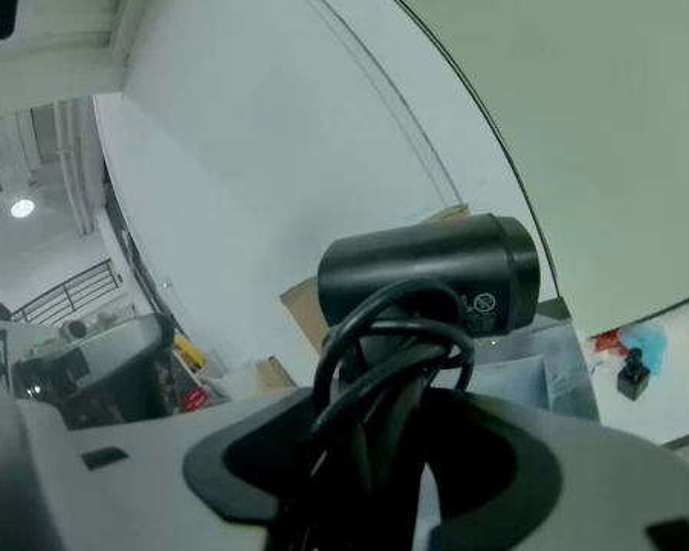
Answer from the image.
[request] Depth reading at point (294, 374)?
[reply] ~97.5 cm.
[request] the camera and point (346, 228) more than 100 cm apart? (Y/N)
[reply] N.
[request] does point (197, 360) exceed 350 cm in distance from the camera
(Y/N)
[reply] N.
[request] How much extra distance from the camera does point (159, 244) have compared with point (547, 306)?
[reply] ~104.7 cm.
